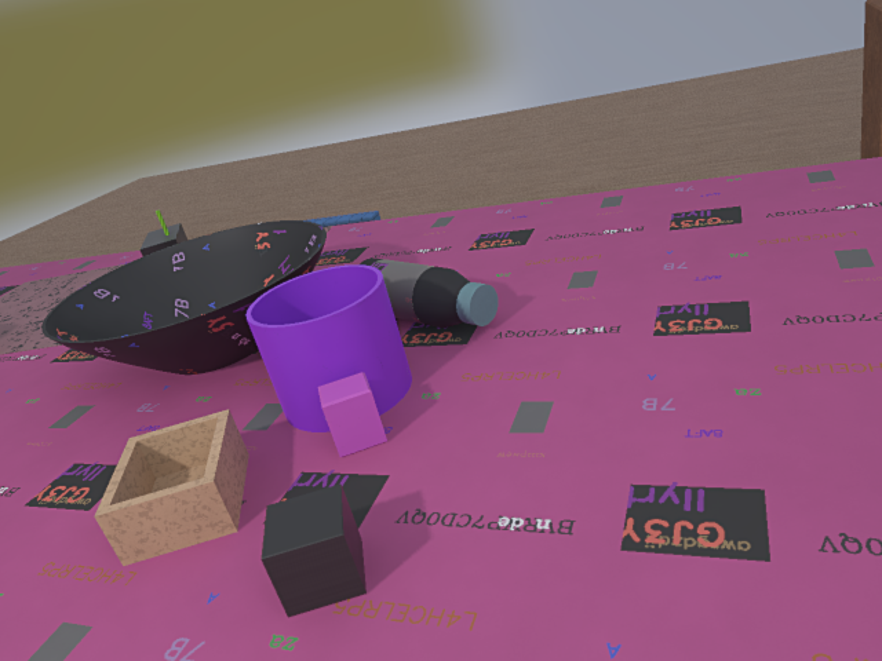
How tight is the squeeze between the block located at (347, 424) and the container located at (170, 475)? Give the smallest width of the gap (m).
0.06
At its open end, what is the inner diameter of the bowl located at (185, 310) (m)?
0.23
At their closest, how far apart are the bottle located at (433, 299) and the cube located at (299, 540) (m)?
0.19
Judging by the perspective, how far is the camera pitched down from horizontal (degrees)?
25
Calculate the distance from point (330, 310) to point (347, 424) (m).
0.12
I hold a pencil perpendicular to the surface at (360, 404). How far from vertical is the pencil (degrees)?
90
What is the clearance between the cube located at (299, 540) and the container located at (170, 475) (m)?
0.05
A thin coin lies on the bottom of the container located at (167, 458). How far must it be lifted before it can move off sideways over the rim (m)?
0.03
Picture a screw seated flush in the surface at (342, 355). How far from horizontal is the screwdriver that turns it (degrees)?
0
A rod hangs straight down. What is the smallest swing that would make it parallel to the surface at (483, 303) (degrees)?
0
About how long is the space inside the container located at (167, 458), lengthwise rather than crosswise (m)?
0.06
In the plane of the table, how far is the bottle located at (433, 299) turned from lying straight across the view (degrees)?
44
